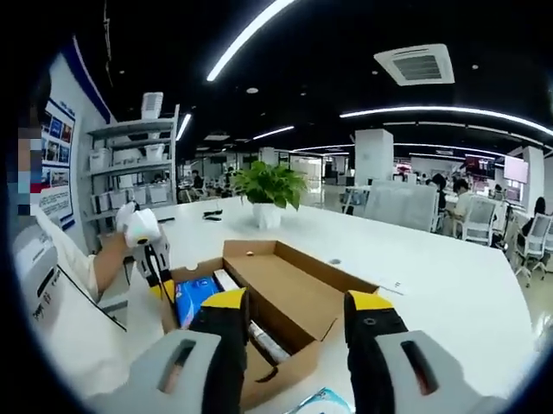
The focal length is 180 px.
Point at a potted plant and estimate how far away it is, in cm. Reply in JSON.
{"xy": [271, 187], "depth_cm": 82.5}
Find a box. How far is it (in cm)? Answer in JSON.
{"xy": [296, 291], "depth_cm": 30.2}
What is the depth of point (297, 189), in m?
0.851
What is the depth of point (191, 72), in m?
1.896
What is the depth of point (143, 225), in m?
0.239
